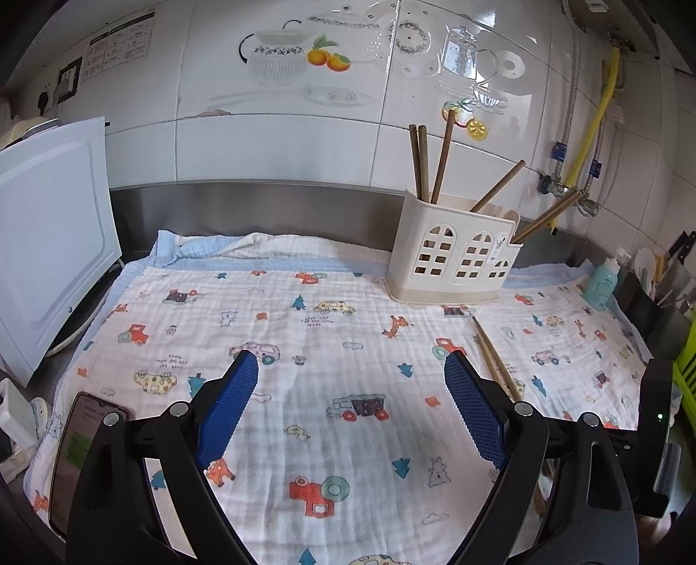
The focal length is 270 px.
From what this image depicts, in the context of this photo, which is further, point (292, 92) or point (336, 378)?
point (292, 92)

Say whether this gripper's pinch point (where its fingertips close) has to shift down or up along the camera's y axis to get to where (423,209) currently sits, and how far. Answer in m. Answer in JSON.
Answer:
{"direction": "up", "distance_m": 0.115}

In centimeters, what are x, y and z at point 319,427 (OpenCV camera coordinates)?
(-2.6, 12.1, 19.7)

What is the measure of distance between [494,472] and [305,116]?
0.49 meters

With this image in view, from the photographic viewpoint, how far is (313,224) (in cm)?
41.7

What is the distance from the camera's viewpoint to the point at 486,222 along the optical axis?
29.7cm

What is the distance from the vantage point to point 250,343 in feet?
0.85

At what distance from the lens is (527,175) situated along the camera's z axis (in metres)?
0.43

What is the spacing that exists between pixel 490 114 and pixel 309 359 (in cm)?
48.5

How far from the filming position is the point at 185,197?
35.9 cm

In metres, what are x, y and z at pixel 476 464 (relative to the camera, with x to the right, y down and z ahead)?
(0.109, 0.160, 0.174)

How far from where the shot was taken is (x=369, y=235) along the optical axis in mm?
441

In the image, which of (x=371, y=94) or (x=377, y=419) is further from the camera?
(x=371, y=94)

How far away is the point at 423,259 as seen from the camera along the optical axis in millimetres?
328

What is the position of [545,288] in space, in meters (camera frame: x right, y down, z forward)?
(0.415, 0.015, 0.465)

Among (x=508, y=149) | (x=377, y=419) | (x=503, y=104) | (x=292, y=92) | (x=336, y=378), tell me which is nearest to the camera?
(x=377, y=419)

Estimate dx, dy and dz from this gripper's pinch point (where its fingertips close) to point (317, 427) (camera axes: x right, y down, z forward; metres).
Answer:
(-0.027, 0.086, 0.066)

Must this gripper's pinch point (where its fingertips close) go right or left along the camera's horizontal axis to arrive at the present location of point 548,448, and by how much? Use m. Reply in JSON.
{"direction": "right", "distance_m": 0.061}

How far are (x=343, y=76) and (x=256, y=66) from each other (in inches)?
5.18

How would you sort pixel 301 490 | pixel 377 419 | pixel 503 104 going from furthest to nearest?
1. pixel 503 104
2. pixel 377 419
3. pixel 301 490

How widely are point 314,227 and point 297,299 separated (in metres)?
0.14

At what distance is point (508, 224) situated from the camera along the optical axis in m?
0.30

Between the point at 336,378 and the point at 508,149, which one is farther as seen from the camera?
the point at 508,149

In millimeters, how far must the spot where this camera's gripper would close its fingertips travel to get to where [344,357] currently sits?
142

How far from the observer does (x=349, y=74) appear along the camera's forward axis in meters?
0.31

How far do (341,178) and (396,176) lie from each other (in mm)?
91

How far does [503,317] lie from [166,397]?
1.447 feet
